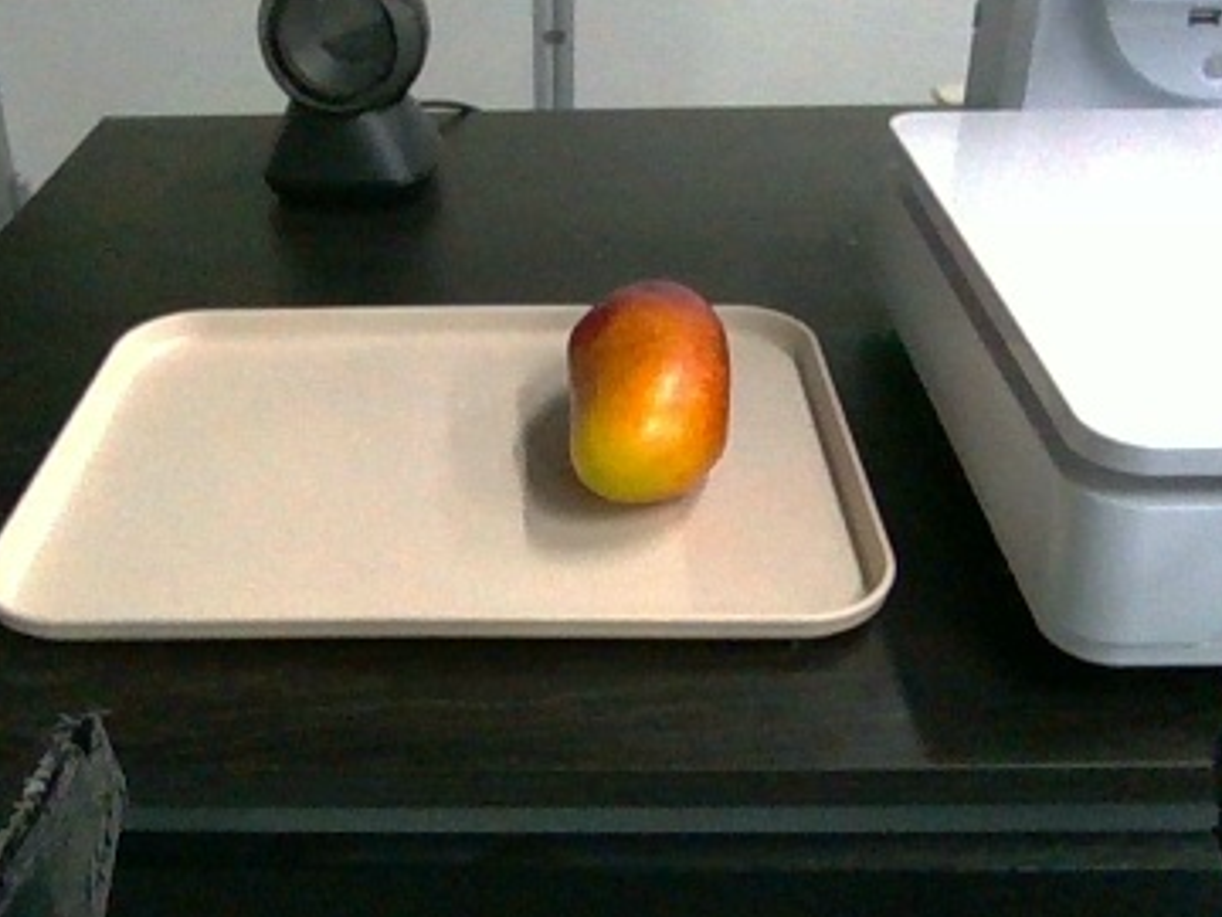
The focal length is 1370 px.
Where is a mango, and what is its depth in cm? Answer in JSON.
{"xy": [646, 392], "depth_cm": 47.2}
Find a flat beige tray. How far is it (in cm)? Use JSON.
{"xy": [303, 483], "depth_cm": 51.1}
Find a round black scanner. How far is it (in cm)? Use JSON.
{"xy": [347, 69], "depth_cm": 73.9}
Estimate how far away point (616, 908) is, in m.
0.401
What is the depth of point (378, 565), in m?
0.468
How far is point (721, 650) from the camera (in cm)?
43.0
